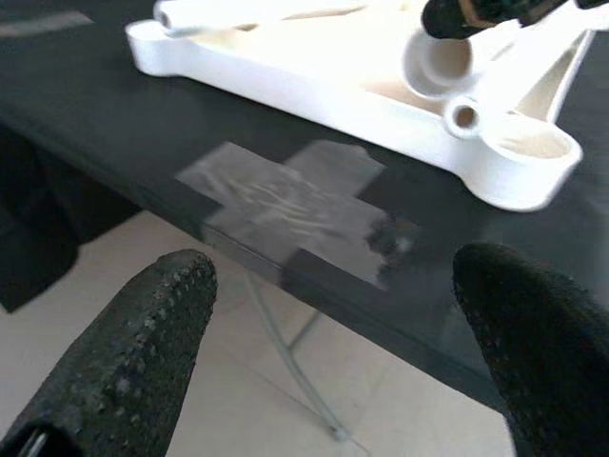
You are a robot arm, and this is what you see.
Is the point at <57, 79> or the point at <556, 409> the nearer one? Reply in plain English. Pretty sure it's the point at <556, 409>.
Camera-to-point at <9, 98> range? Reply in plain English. About 12.1 inches.
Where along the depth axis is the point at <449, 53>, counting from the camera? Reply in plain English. About 8.6 inches from the camera.
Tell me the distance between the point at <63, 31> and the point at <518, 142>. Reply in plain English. That's roughly 18.1 inches.
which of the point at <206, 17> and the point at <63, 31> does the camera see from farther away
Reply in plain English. The point at <63, 31>, by depth.
